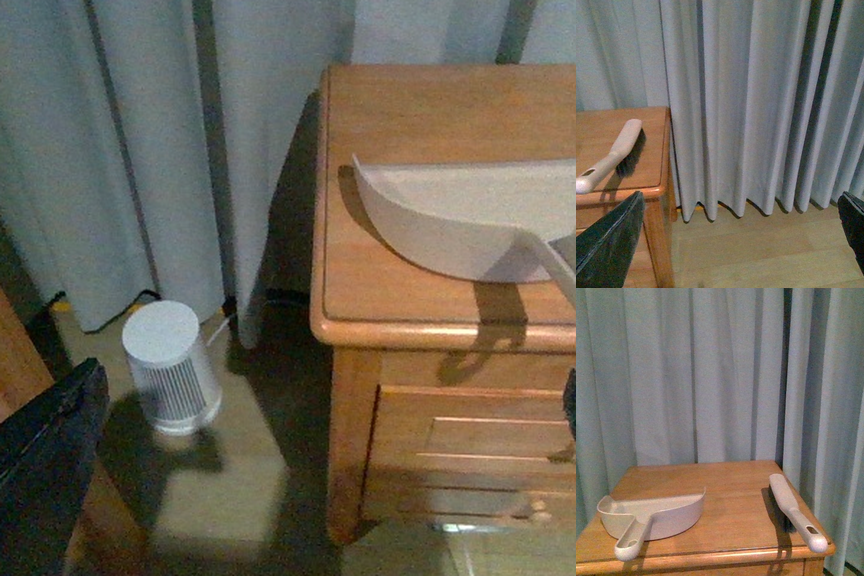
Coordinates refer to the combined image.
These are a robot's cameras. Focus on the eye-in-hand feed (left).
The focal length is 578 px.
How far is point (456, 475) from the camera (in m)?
0.561
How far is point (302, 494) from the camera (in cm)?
81.3
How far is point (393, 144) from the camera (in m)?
0.558
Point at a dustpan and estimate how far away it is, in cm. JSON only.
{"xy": [487, 206], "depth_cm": 48.2}
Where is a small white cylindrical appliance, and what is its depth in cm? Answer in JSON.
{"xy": [169, 365], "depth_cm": 78.0}
